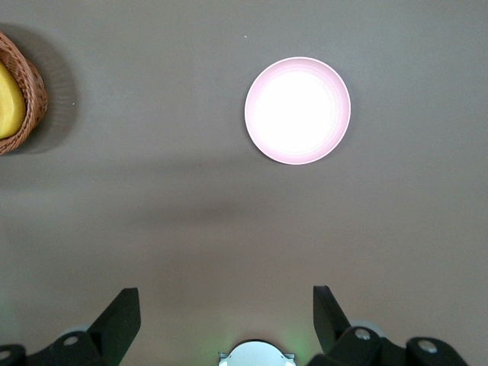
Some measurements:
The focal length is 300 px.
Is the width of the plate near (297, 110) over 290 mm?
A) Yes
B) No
B) No
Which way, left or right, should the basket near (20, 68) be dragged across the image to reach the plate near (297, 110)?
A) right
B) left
A) right
